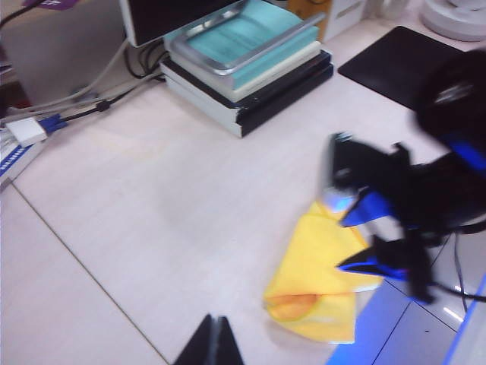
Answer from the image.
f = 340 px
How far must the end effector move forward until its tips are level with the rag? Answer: Roughly 24.6 cm.
